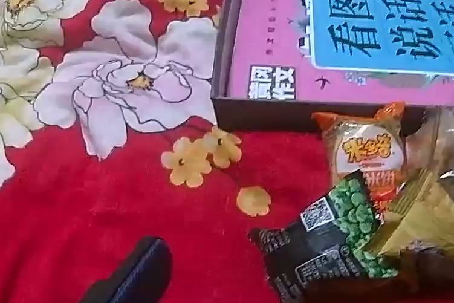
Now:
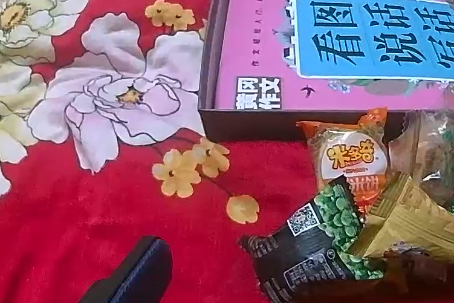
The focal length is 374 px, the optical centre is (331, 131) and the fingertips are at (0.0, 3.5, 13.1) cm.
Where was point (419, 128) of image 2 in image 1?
[437, 124]
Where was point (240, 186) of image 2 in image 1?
[252, 177]
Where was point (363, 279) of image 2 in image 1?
[377, 277]
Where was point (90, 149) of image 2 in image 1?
[98, 135]
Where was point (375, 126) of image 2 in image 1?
[392, 120]
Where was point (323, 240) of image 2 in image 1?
[337, 236]
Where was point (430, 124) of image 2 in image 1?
[449, 120]
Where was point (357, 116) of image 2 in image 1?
[373, 109]
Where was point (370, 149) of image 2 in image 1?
[387, 144]
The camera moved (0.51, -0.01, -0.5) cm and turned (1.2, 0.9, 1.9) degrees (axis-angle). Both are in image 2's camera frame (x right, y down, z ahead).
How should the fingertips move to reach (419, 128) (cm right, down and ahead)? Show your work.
Match in image 1: (437, 124)
Lens distortion: too large to triangulate
Depth ~ 19.4 cm
Right of the camera = (x - centre x) * depth / focal length = (419 - 331) * 19.4 / 374 = 4.6 cm
Down from the camera = (y - centre y) * depth / focal length = (128 - 131) * 19.4 / 374 = -0.2 cm
From the fingertips = (right, down, depth) - fingertips = (4.6, -0.2, 19.4) - (0.0, 3.5, 13.1) = (4.6, -3.7, 6.3) cm
Between the fingers? no
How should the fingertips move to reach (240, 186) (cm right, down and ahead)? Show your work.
Match in image 1: (252, 177)
Lens distortion: small
Without the rotation = (252, 177) rotated by (-1.2, -0.9, -1.9) degrees = (247, 188)
Parallax in x = 247 - 240 = 7 px, too small to triangulate
Depth ~ 20.3 cm
Right of the camera ~ -5.1 cm
Down from the camera ~ 3.1 cm
From the fingertips = (right, down, depth) - fingertips = (-5.1, 3.1, 20.3) - (0.0, 3.5, 13.1) = (-5.1, -0.4, 7.2) cm
Between the fingers? no
